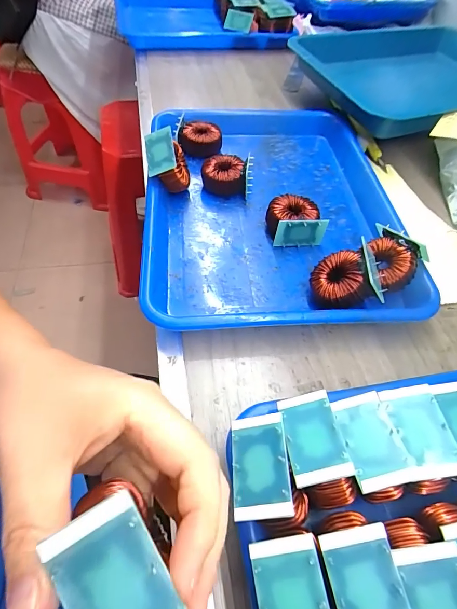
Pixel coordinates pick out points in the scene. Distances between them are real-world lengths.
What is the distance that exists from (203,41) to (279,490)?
72.3 cm

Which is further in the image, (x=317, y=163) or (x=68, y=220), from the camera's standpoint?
(x=68, y=220)

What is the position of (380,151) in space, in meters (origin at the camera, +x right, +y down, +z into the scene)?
(0.192, -0.193, 0.442)

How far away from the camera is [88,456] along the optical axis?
5.40 inches

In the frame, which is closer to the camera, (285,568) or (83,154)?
(285,568)

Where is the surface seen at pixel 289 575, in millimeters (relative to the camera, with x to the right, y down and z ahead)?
(27, 120, 156)

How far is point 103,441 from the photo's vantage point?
13.8 cm

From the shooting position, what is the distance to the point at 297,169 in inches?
17.03

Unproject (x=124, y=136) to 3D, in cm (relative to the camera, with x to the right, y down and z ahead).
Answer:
(-26.4, -42.9, 89.4)

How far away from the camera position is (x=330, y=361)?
0.932 ft

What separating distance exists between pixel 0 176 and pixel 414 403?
1.84m

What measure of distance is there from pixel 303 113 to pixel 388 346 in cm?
33.8

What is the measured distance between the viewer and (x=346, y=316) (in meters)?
0.28

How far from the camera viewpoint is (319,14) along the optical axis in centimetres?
66.3

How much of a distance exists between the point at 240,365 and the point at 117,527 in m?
0.17

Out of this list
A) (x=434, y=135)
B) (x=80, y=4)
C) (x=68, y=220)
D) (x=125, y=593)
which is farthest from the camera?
(x=68, y=220)

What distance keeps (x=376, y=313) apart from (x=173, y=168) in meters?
0.23

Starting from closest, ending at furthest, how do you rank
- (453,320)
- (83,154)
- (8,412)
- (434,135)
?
(8,412) < (453,320) < (434,135) < (83,154)

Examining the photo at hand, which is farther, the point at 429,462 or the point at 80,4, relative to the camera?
the point at 80,4

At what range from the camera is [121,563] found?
112mm

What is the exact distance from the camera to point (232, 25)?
2.094ft

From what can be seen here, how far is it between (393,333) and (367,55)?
0.50m

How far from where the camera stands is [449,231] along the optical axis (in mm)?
380
